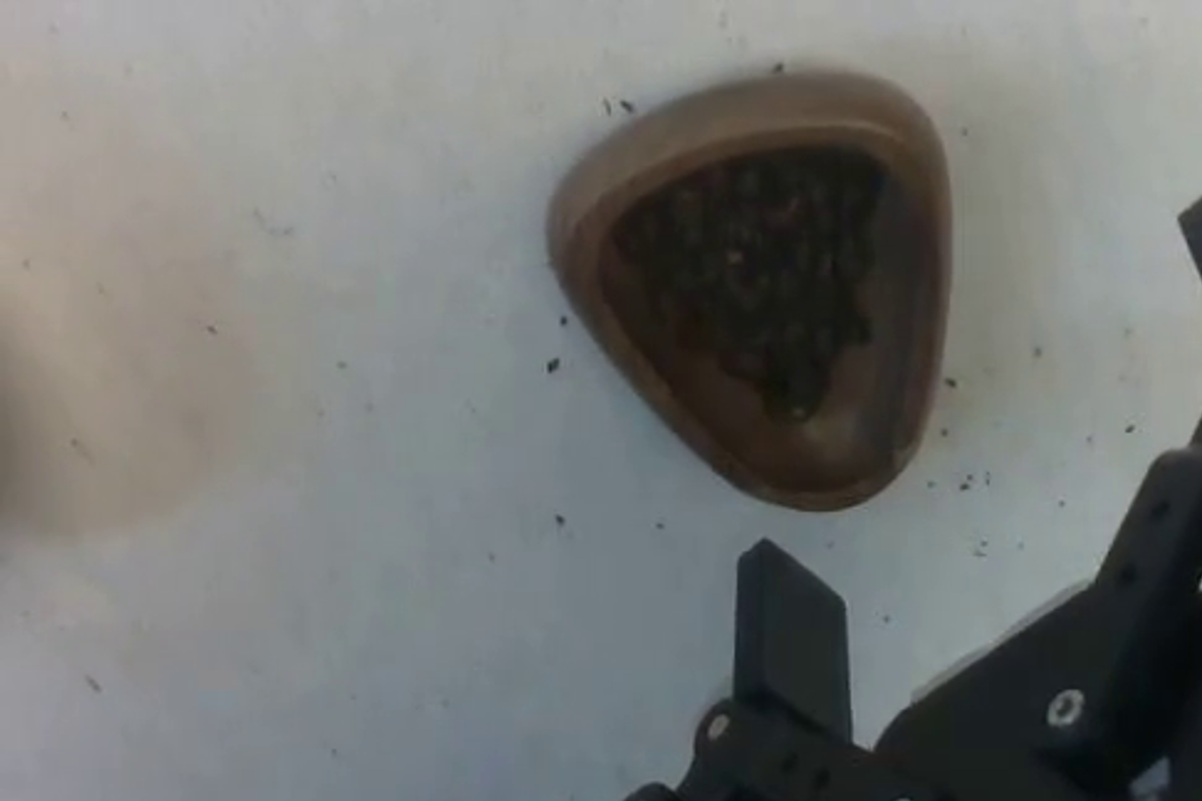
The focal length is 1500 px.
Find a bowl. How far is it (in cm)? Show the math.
Location: (750, 243)
Edges: (748, 80), (748, 490)
Size in the image = 490 - 80 = 410 px
Real size: about 8.4 cm
Depth = focal length * real size / size in the image = 1500 * 8.4 / 410 = 30.7 cm
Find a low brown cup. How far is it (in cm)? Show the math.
Location: (827, 461)
Edges: (748, 80), (748, 490)
Size in the image = 490 - 80 = 410 px
Real size: about 8.4 cm
Depth = focal length * real size / size in the image = 1500 * 8.4 / 410 = 30.7 cm
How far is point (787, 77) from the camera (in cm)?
27.4
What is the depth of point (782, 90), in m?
0.27
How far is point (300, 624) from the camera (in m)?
0.36
